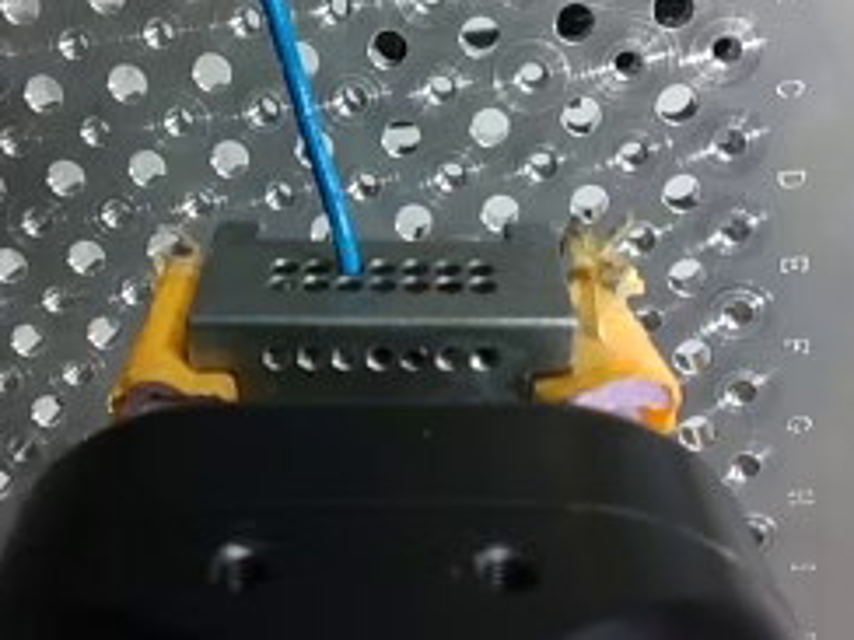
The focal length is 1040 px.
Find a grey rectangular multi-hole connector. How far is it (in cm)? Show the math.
Location: (446, 326)
Opposite edges: (194, 313), (572, 313)
Apparent span = 572 - 194 = 378 px
Actual span ≈ 4.2 cm
Depth = focal length × actual span / apparent span = 1040 × 4.2 / 378 = 11.6 cm
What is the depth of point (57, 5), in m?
0.235
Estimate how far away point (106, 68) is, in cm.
23.9
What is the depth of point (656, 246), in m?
0.239
